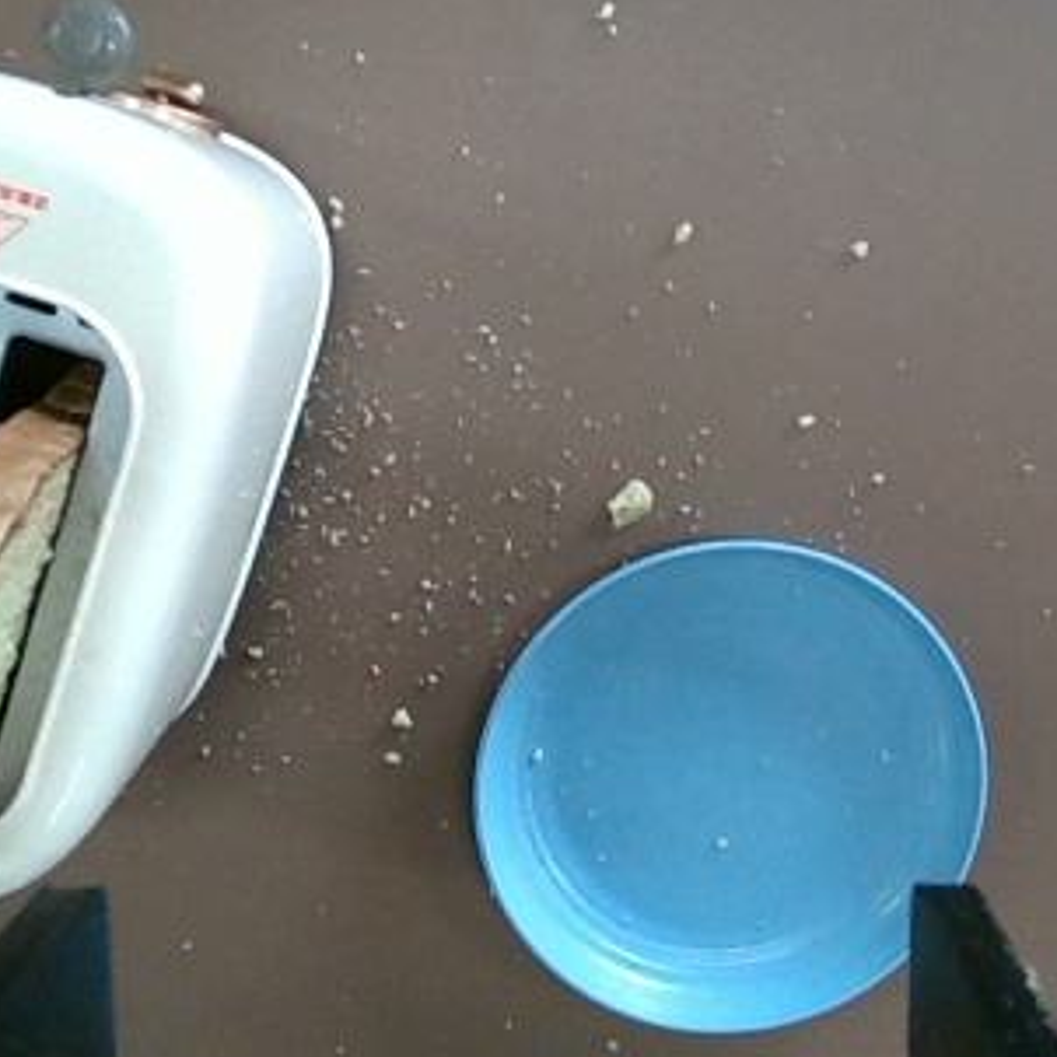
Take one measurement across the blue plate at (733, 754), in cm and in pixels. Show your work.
Actual span ≈ 19.5 cm
Edge pixels: (581, 988), (876, 579)
Span in pixels = √((876 − 581)² + (988 − 579)²) = 504 px
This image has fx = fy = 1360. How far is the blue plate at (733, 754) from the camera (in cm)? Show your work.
Depth = focal length × actual span ÷ span in pixels = 1360 × 19.5 ÷ 504 = 52.6 cm
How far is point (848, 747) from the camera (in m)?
0.535
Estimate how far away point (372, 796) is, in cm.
52.9
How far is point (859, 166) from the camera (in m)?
0.513
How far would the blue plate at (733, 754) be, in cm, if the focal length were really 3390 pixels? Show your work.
Depth = focal length × actual span ÷ span in pixels = 3390 × 19.5 ÷ 504 = 131.2 cm
